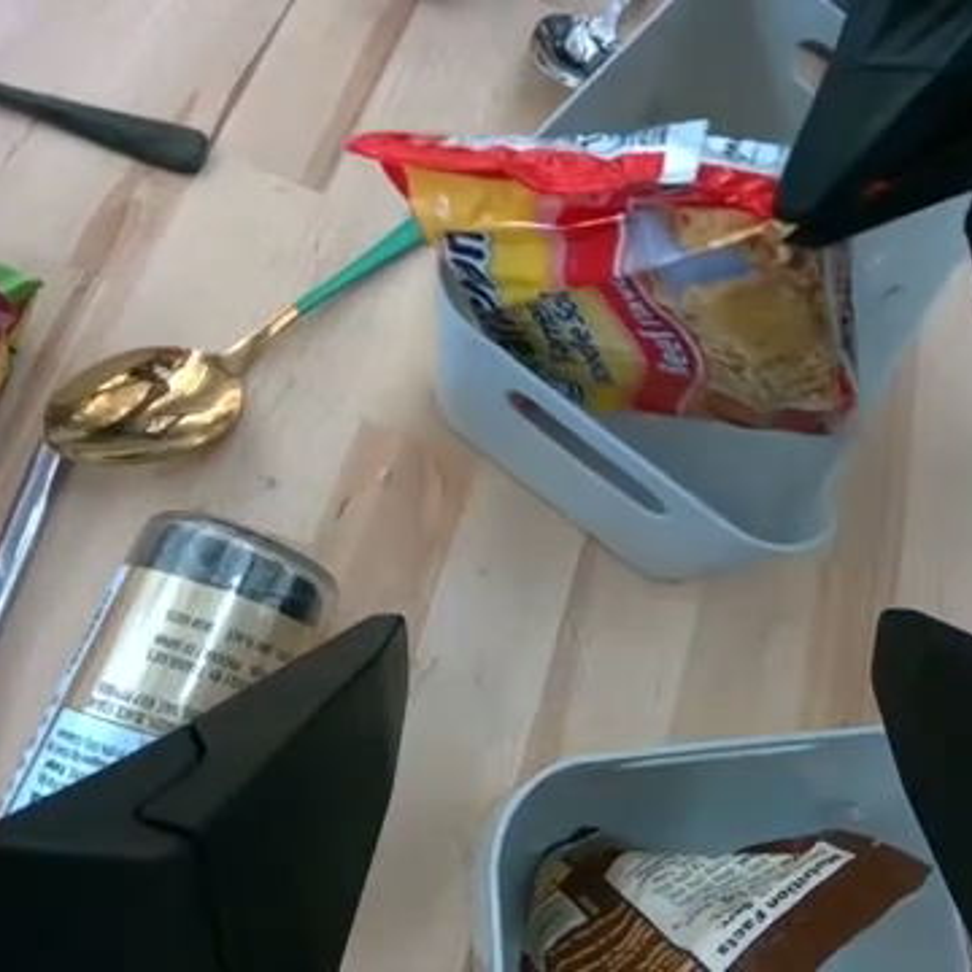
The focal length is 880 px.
**Question:** Looking at the image, how far left or right of the fingertips is the brown packet at (757, 908)?
**Answer:** Probably 3.1 cm to the right.

**Question:** Say whether the ramen packet at (630, 274) is less than 7 cm from the pincer tips. (Y/N)
**Answer:** N.

**Question:** Would the hand remain short of the brown packet at (757, 908) following a 11 cm forward move along its axis? (Y/N)
**Answer:** N.

